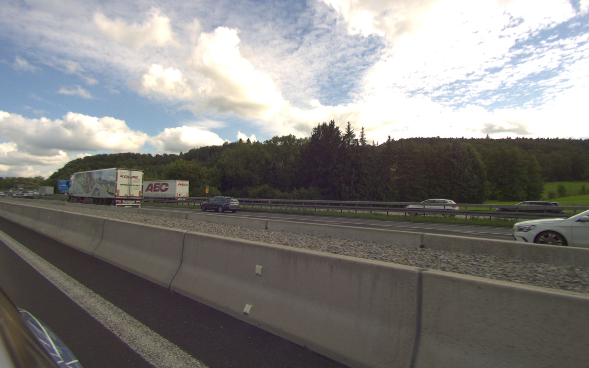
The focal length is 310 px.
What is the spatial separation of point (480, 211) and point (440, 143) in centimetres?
6303

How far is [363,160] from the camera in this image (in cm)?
7087

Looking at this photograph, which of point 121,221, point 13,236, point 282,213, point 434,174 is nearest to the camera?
point 121,221

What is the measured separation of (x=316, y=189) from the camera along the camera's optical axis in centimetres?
7482

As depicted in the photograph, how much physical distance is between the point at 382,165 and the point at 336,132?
1303 centimetres

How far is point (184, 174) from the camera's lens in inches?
2872

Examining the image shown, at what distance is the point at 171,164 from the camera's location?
250 ft

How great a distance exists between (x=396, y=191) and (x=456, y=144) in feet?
65.4

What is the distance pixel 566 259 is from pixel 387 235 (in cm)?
835

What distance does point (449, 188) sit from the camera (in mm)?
72818

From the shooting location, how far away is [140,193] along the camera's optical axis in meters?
29.2

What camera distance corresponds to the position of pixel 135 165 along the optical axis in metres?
28.9

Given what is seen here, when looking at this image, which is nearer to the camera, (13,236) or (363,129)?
(13,236)

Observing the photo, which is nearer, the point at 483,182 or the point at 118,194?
the point at 118,194

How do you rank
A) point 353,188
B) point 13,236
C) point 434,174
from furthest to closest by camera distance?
point 434,174 → point 353,188 → point 13,236

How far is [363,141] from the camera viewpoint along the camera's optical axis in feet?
233

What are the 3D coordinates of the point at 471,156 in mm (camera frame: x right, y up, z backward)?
(45251, 6429, -76034)

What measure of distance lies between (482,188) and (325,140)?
40.0 m

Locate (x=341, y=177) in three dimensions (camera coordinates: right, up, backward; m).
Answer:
(11.51, 1.19, -67.83)

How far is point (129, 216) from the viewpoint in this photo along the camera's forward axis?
1018 centimetres

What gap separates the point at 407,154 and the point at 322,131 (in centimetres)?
2122

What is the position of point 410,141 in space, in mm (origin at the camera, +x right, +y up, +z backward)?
(29154, 9806, -74138)
